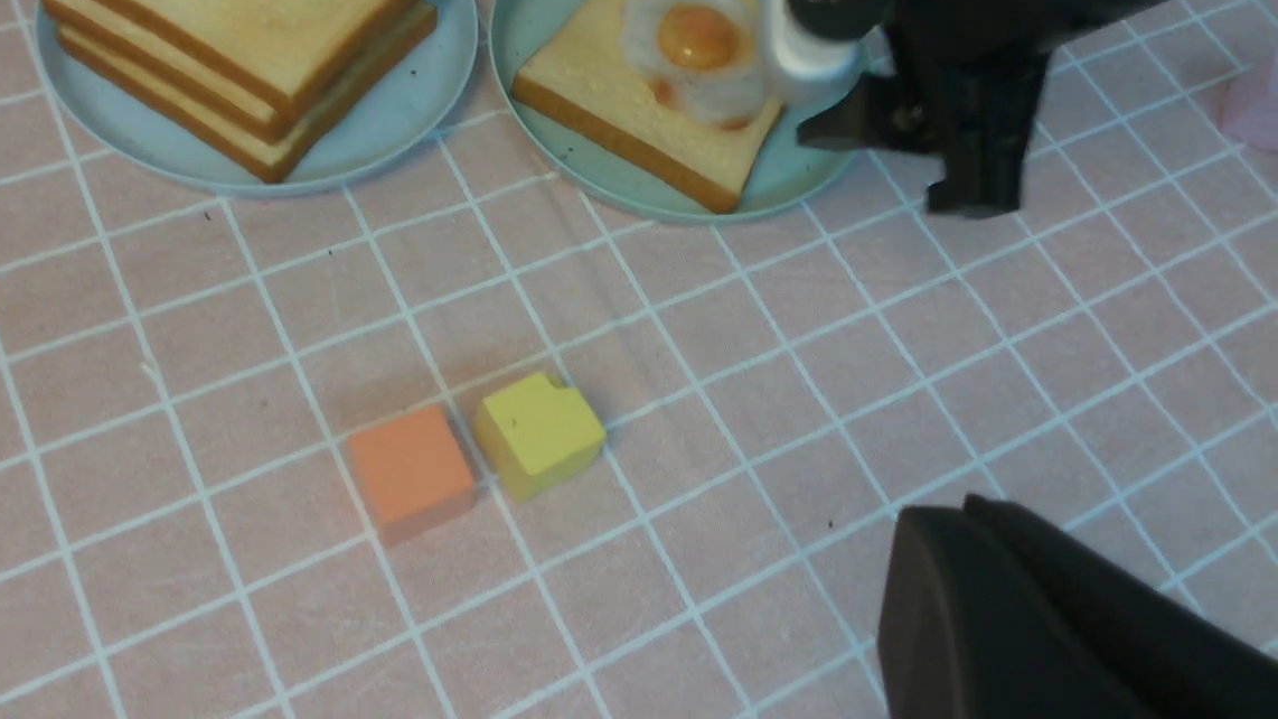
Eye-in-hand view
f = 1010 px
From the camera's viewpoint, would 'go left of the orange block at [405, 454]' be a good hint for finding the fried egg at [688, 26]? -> no
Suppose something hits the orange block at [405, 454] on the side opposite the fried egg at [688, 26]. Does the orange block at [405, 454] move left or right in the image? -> right
